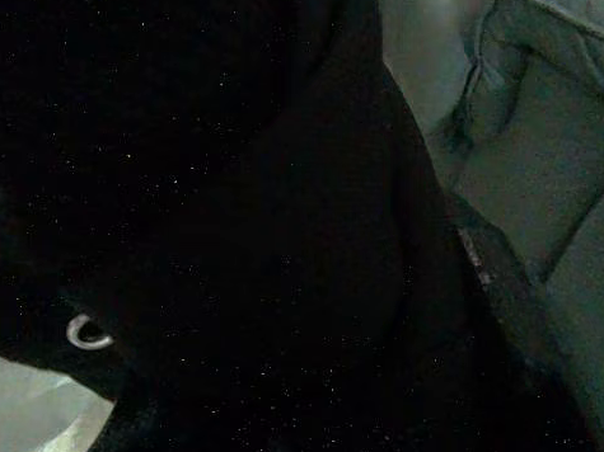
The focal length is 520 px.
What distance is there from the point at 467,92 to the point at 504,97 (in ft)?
0.178

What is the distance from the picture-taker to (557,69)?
39.8 cm

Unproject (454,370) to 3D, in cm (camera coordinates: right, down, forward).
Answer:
(1.9, 1.8, 6.5)

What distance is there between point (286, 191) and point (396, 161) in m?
0.016

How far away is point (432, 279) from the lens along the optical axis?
0.215 ft

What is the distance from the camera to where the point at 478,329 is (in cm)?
6.6

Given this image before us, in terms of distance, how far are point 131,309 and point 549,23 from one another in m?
0.422

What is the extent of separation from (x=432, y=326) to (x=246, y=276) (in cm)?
2.5

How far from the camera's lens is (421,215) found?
66mm

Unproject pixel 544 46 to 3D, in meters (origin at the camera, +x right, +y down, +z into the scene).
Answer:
(0.194, -0.144, 0.401)

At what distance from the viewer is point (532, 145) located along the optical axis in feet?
1.506

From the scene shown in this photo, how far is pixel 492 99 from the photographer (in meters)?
0.501

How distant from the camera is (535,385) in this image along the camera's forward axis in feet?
0.198

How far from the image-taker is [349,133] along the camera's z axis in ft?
0.191

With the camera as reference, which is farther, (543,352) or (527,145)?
(527,145)

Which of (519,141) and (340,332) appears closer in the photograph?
(340,332)

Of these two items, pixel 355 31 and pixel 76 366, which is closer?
pixel 355 31
